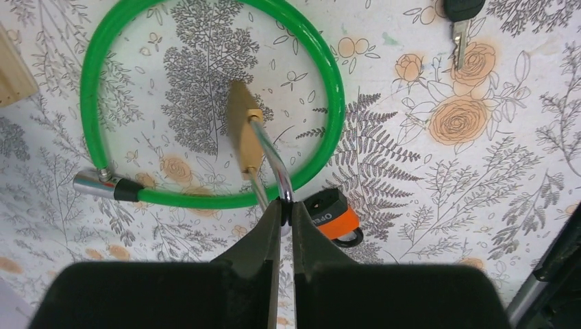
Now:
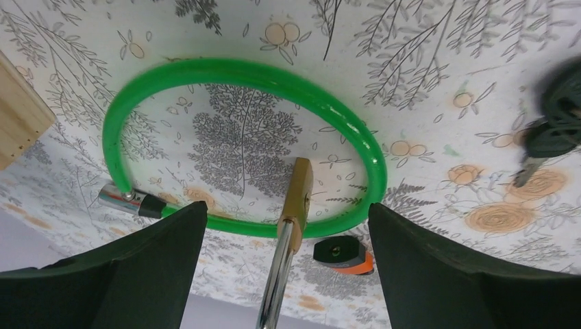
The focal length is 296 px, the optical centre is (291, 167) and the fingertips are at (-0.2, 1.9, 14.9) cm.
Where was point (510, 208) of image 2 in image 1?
[464, 103]
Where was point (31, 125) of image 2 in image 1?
[13, 84]
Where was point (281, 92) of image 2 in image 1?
out of view
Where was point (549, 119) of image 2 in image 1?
out of view
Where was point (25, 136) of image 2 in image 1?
[5, 92]
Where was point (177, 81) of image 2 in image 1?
[142, 4]
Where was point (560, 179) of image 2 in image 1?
[490, 51]
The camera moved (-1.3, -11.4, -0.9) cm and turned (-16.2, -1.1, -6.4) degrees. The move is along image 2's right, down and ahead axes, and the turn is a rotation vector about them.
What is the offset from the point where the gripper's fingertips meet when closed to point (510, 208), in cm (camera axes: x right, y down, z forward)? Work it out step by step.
Same point in image 1: (464, 103)
Lens distortion: small
Without the rotation = (464, 103) rotated by (16.2, 1.1, 6.4) degrees = (502, 29)
Parallax in y = 29 − 208 = -179 px
Pixels from centre = 29 − 167 = -138 px
Depth = (focal length × move down − pixels from centre × move ahead) ÷ parallax = (296 × (-11.4) − (-138) × (-0.9)) ÷ (-179) = (-3374.4 − 124.2) ÷ (-179) = -3498.6 ÷ (-179) = 19.5 cm
Right of the camera ≈ 14.6 cm
Down from the camera ≈ 2.8 cm
Offset = (right, down, depth) − fingertips = (14.6, 2.8, 19.5) − (-0.2, 1.9, 14.9) = (14.8, 0.9, 4.6) cm
Would the fingertips close on that exact spot? no
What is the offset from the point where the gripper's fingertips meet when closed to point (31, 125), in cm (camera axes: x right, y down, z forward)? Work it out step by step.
Same point in image 1: (13, 84)
Lens distortion: small
Without the rotation = (13, 84) rotated by (16.2, 1.1, 6.4) degrees = (0, -51)
Parallax in y = -51 − 125 = -176 px
Pixels from centre = -51 − 167 = -218 px
Depth = (focal length × move down − pixels from centre × move ahead) ÷ parallax = (296 × (-11.4) − (-218) × (-0.9)) ÷ (-176) = (-3374.4 − 196.2) ÷ (-176) = -3570.6 ÷ (-176) = 20.3 cm
Right of the camera ≈ -18.2 cm
Down from the camera ≈ -3.0 cm
Offset = (right, down, depth) − fingertips = (-18.2, -3.0, 20.3) − (-0.2, 1.9, 14.9) = (-18.0, -4.9, 5.4) cm
Would the fingertips close on that exact spot? no
